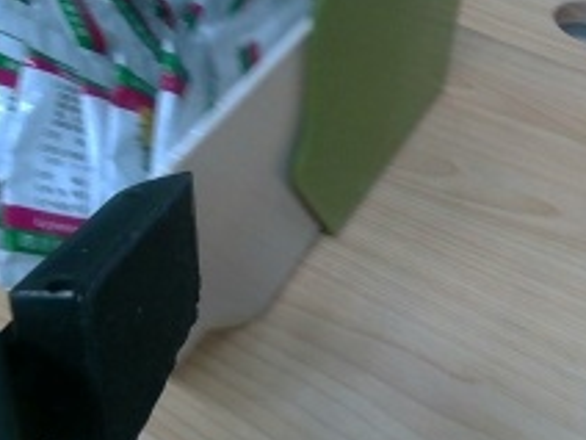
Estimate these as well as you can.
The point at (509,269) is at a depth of 24.6 centimeters.
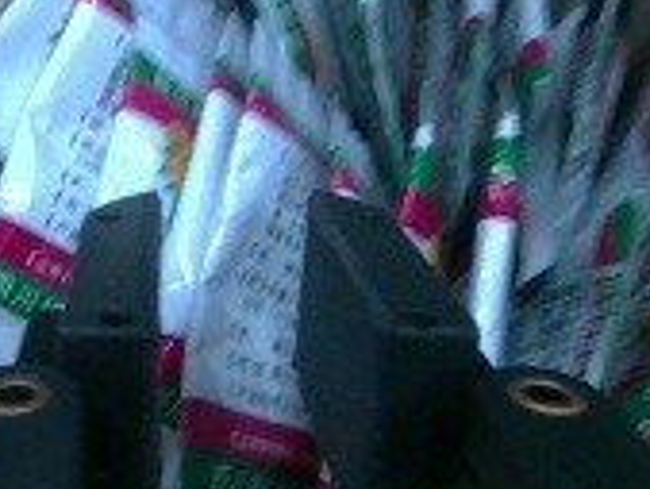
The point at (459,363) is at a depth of 7.9 centimeters.
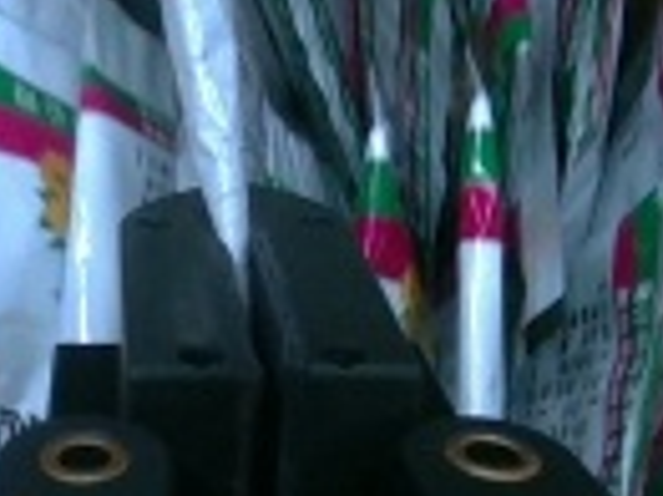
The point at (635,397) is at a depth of 13.0 centimeters.
